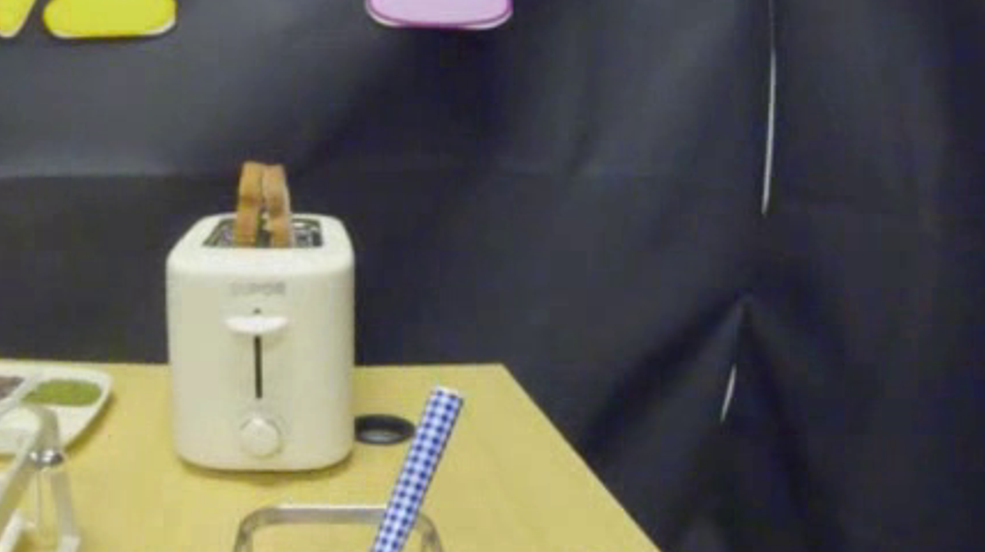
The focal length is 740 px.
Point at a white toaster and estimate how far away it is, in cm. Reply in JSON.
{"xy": [258, 295], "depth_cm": 45.1}
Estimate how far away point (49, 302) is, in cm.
75.7
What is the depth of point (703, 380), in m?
0.912
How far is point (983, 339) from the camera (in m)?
0.504
